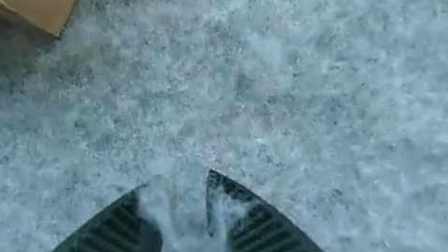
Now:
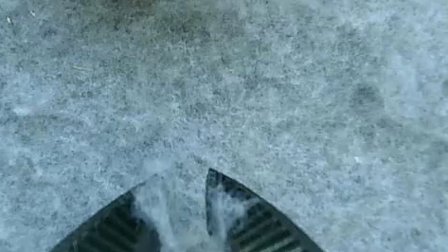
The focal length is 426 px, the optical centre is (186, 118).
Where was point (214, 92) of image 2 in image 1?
[114, 121]
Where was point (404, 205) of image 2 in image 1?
[315, 167]
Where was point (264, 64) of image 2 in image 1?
[150, 81]
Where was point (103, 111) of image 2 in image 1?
[23, 170]
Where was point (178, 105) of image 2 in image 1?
[86, 144]
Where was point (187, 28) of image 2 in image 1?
[73, 72]
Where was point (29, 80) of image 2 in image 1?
out of view
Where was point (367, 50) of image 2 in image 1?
[236, 37]
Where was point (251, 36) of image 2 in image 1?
[131, 59]
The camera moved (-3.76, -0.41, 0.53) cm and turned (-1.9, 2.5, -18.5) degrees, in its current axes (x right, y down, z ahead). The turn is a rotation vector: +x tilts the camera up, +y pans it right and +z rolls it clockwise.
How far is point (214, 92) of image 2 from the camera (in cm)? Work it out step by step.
Same point in image 1: (114, 121)
Lens distortion: small
Without the rotation = (114, 121) rotated by (1.9, -2.5, 18.5) degrees = (100, 81)
Parallax in x = 100 - 214 = -114 px
Pixels from centre = 100 - 186 = -86 px
Depth = (focal length * move right - pixels from centre * move ahead) / parallax = (426 * (-3.76) - (-86) * 0.53) / (-114) = (-1601.76 - (-45.58)) / (-114) = -1556.18 / (-114) = 13.7 cm
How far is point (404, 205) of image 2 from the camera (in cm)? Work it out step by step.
Same point in image 1: (315, 167)
Lens distortion: small
Without the rotation = (315, 167) rotated by (1.9, -2.5, 18.5) degrees = (275, 187)
Parallax in x = 275 - 404 = -129 px
Pixels from centre = 275 - 186 = 89 px
Depth = (focal length * move right - pixels from centre * move ahead) / parallax = (426 * (-3.76) - 89 * 0.53) / (-129) = (-1601.76 - 47.17) / (-129) = -1648.93 / (-129) = 12.8 cm
